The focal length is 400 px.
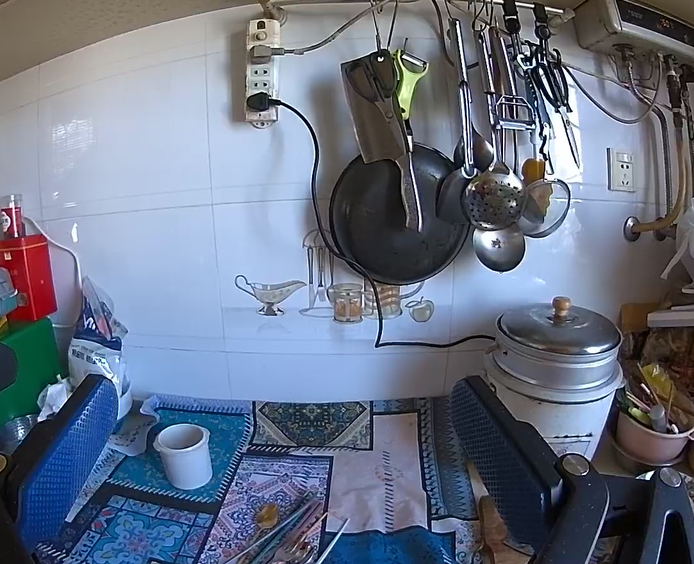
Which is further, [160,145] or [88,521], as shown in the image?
[160,145]

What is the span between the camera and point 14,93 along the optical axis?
0.625 meters

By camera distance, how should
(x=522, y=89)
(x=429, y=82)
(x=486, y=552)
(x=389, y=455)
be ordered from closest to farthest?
(x=486, y=552)
(x=522, y=89)
(x=429, y=82)
(x=389, y=455)

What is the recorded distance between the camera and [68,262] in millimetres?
725

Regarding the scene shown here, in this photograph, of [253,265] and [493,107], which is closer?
[493,107]

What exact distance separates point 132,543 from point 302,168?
693 mm

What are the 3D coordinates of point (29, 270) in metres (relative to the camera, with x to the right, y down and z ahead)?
(-0.679, -0.021, 0.653)

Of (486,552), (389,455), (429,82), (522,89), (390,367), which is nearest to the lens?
(486,552)

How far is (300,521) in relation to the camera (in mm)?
531

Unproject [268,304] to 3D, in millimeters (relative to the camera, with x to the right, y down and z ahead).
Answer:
(-150, 44, 744)

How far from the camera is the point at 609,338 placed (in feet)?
1.731

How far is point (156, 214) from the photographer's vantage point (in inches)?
27.68

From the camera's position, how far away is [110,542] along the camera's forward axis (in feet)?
1.394

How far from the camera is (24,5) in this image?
1.156 feet

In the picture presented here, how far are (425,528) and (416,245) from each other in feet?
1.483

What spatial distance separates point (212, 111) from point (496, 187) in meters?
0.519

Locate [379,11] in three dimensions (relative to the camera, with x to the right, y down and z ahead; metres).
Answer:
(0.078, -0.481, 0.589)

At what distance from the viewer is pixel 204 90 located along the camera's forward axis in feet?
2.115

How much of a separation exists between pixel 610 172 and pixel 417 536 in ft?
2.483

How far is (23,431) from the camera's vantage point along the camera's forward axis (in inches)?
21.56

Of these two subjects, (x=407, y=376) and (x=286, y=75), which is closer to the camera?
(x=286, y=75)

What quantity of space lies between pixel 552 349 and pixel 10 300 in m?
1.022

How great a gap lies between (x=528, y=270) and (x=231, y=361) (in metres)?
0.625
